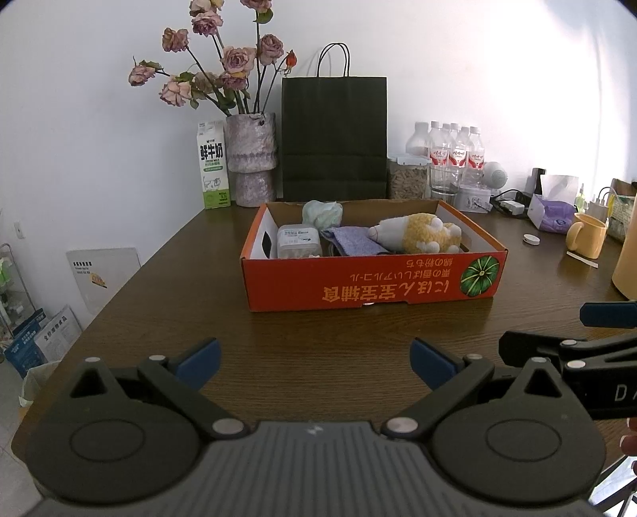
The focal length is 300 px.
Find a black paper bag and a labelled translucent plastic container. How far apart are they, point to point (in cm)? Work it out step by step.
Black paper bag: at (335, 119), depth ≈ 64.3 cm
Labelled translucent plastic container: at (297, 241), depth ≈ 42.8 cm
Offset across the image ≈ 32.0 cm
Depth offset = 64.3 − 42.8 = 21.5 cm
Distance = √(offset across the image² + depth offset²) = √(32.0² + 21.5²) = 38.6 cm
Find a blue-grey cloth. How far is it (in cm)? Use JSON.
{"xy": [352, 241], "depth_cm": 41.1}
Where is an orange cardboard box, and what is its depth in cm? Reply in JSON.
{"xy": [326, 282], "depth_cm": 33.0}
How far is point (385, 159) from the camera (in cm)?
67.3
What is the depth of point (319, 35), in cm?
62.4
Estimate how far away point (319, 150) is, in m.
0.676
